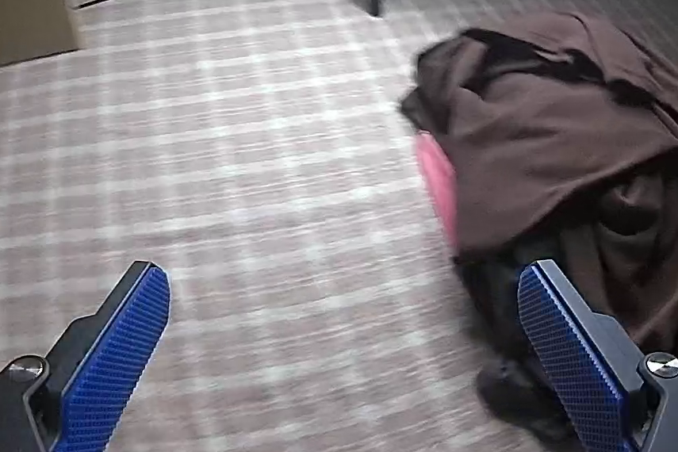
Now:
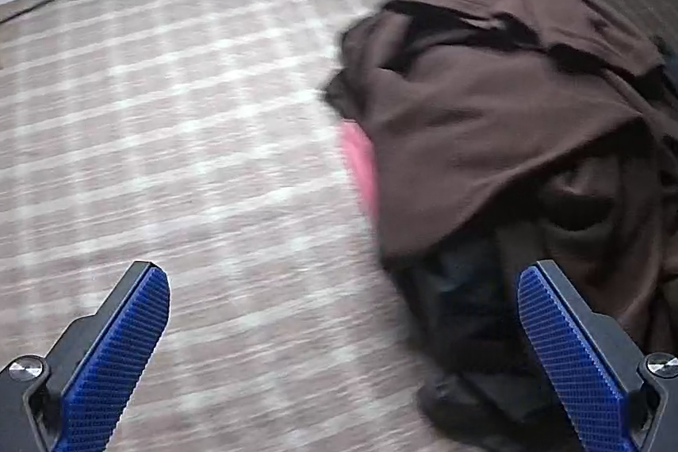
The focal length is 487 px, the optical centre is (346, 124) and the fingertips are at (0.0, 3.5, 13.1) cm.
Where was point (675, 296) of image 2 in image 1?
out of view
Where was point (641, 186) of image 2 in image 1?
out of view
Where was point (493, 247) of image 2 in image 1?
[558, 245]
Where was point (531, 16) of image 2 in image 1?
[596, 53]
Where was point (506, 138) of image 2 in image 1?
[571, 154]
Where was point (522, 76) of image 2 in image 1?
[587, 104]
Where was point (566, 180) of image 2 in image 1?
[622, 191]
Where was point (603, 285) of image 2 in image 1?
[645, 284]
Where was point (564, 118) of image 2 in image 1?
[621, 141]
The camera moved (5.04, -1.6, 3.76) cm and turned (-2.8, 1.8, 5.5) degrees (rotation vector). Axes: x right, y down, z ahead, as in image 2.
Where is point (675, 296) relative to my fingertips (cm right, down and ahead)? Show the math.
Same point in image 1: out of view, so can't triangulate
Depth by eye ≈ 20.6 cm
Right of the camera ≈ 17.7 cm
Down from the camera ≈ 9.3 cm
Offset = (right, down, depth) - fingertips = (17.7, 9.3, 20.6) - (0.0, 3.5, 13.1) = (17.7, 5.8, 7.5) cm
Between the fingers? no
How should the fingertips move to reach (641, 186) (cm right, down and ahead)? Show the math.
Same point in image 1: out of view, so can't triangulate
Depth by eye ≈ 23.2 cm
Right of the camera ≈ 16.3 cm
Down from the camera ≈ 3.4 cm
Offset = (right, down, depth) - fingertips = (16.3, 3.4, 23.2) - (0.0, 3.5, 13.1) = (16.3, -0.1, 10.1) cm
Between the fingers? no
